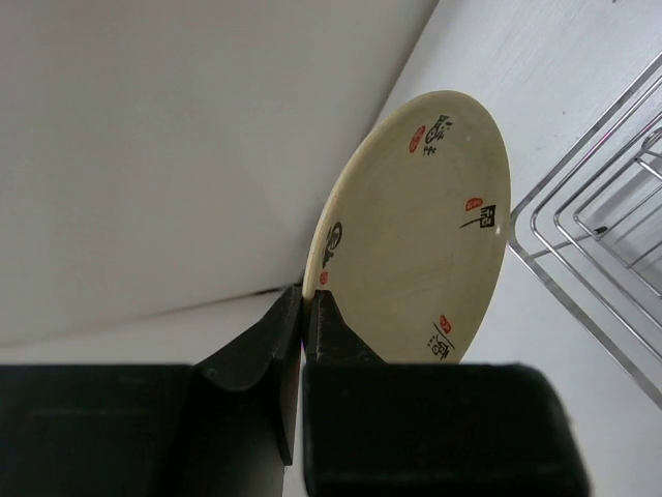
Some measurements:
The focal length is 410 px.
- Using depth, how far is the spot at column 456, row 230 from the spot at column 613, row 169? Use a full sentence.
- The direct distance between the spot at column 456, row 230 and the spot at column 613, row 169 works out to 23.8cm.
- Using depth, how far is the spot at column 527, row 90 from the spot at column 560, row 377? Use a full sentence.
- The direct distance between the spot at column 527, row 90 and the spot at column 560, row 377 works out to 28.3cm.
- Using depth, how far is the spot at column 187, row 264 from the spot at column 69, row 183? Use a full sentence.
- The direct distance between the spot at column 187, row 264 and the spot at column 69, row 183 works out to 21.5cm.
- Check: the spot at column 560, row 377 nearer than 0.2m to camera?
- No
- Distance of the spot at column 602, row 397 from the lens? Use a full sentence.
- The spot at column 602, row 397 has a depth from the camera of 37.2cm.
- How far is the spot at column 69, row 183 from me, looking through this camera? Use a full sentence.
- The range from the camera to the spot at column 69, row 183 is 39.8cm.
